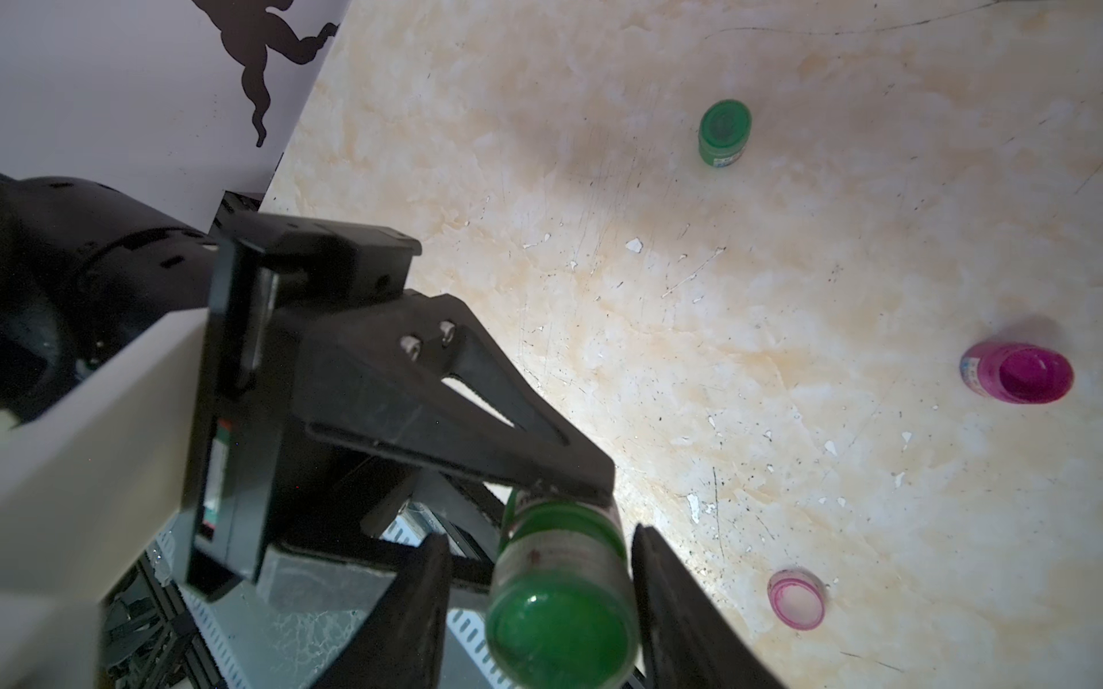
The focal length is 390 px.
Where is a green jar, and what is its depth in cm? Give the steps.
Location: (561, 573)
Edges: (490, 589), (633, 589)
Size in the image = 633 − 490 = 143 px
True size ≈ 2.9 cm
Distance from the camera = focal length × true size / size in the image = 390 × 2.9 / 143 = 7.9 cm
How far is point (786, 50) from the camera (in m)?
0.28
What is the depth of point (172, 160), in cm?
47.7
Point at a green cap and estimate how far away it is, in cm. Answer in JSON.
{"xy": [724, 123], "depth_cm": 27.0}
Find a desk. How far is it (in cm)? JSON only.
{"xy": [597, 298], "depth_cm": 34.1}
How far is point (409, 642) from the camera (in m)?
0.07
